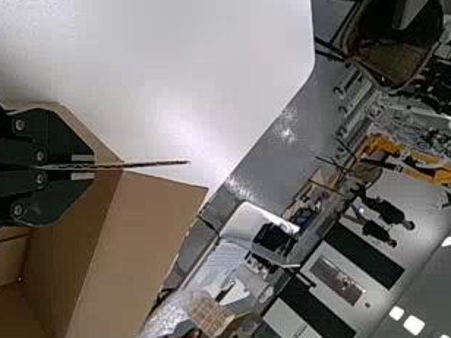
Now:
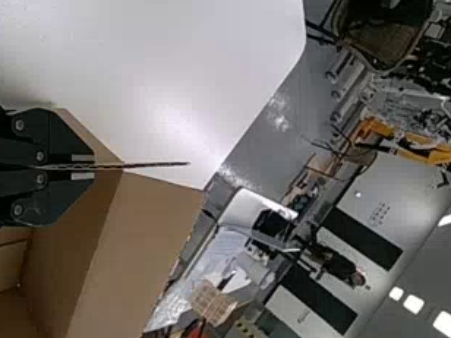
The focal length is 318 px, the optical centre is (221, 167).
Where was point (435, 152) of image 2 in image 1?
[441, 172]
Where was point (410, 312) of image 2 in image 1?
[410, 333]
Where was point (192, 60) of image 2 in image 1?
[202, 79]
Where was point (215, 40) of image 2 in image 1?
[226, 60]
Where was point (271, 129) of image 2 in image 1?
[278, 142]
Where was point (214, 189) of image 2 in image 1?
[217, 200]
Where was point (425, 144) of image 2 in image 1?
[431, 163]
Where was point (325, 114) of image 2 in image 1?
[332, 129]
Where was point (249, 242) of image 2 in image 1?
[249, 255]
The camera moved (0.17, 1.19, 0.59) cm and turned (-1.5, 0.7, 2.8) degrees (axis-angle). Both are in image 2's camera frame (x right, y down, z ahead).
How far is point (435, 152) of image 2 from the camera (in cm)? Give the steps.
In image 1: (441, 172)
Lens distortion: small
Corrected for the turn = (441, 172) rotated by (1.5, -0.7, -2.8) degrees = (435, 153)
Disparity in y = 153 - 152 = 1 px, too small to triangulate
Depth ≈ 532.9 cm
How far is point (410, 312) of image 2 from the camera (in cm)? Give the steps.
In image 1: (410, 333)
Lens distortion: small
Corrected for the turn = (410, 333) rotated by (1.5, -0.7, -2.8) degrees = (410, 312)
Disparity in x = 410 - 410 = 0 px, too small to triangulate
Depth ≈ 589.1 cm
